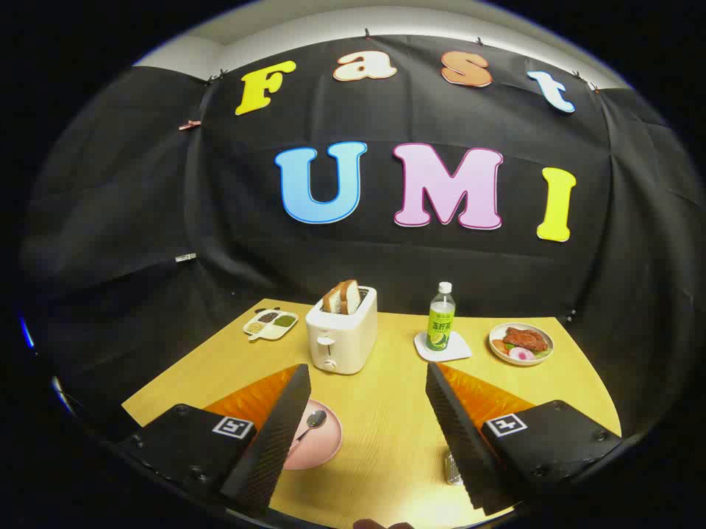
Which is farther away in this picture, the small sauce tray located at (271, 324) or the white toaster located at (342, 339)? small sauce tray
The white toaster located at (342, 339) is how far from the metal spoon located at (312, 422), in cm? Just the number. 21.3
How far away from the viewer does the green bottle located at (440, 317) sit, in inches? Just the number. 20.9
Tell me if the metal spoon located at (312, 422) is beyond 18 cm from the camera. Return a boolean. True
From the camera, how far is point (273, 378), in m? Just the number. 0.118
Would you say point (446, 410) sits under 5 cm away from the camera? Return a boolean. False
